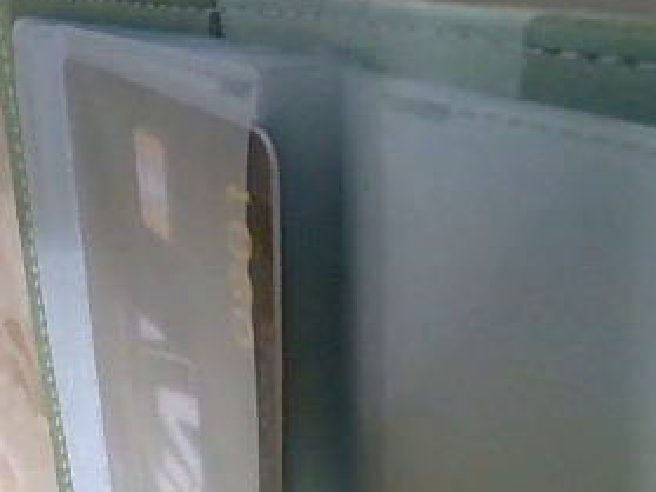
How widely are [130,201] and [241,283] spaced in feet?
0.082

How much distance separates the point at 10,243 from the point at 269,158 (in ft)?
0.377

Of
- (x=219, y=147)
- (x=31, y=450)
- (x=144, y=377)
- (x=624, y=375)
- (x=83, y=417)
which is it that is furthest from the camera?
(x=31, y=450)

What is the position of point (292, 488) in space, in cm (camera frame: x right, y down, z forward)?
(-0.4, 2.4, 9.3)

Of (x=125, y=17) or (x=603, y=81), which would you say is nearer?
(x=603, y=81)

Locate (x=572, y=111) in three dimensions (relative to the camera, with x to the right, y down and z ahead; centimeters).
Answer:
(1.6, -0.9, 6.3)

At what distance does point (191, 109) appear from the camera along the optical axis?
9.0 cm

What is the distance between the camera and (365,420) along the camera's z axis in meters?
0.084

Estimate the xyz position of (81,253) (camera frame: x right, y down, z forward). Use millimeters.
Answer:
(-33, 1, 123)

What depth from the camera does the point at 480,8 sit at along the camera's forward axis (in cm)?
7.4

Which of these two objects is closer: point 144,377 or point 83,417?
point 144,377

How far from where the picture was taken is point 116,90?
10.4 centimetres

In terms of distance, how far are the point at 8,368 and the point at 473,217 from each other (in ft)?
0.509

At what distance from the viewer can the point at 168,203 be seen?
0.098 metres

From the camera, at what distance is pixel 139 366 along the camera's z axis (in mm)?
113

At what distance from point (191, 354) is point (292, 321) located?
0.019 m

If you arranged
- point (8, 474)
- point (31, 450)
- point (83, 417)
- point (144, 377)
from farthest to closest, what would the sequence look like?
point (8, 474), point (31, 450), point (83, 417), point (144, 377)

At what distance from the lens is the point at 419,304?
75mm

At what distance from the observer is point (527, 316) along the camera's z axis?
0.066 m

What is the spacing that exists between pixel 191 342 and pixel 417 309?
3.2cm

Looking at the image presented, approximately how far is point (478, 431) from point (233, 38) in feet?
0.169

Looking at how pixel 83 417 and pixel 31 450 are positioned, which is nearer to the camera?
pixel 83 417

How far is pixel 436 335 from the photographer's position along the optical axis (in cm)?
7.4
